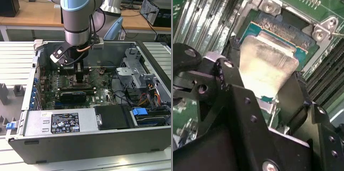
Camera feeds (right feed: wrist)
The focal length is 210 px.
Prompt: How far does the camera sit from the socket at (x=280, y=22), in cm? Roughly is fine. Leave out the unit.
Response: 16

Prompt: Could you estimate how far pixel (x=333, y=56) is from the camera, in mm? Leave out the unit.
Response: 178

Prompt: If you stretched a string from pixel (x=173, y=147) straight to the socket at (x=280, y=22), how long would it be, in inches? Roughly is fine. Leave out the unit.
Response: 6

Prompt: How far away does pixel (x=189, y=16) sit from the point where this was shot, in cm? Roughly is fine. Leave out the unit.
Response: 16

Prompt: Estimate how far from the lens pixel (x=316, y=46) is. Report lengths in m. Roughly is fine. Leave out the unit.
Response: 0.18

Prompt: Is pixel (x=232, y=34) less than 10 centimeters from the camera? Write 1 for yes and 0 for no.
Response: 0

